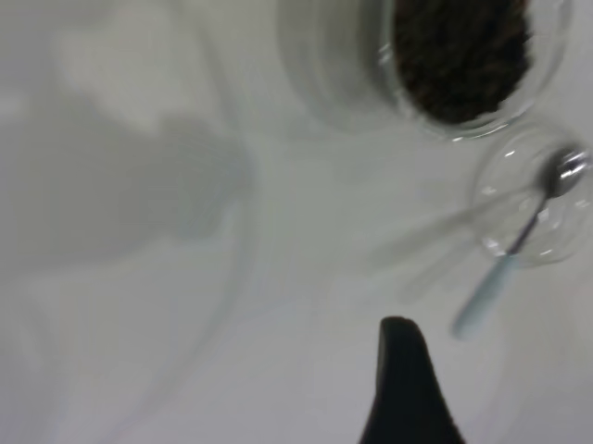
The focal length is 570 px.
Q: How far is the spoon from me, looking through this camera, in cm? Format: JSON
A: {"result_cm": 36.4}
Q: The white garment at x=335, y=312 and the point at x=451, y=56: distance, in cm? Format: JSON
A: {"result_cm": null}
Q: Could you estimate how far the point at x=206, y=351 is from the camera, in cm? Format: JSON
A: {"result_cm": 29.6}
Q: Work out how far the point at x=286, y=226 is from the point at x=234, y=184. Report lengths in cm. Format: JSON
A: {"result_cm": 3.7}
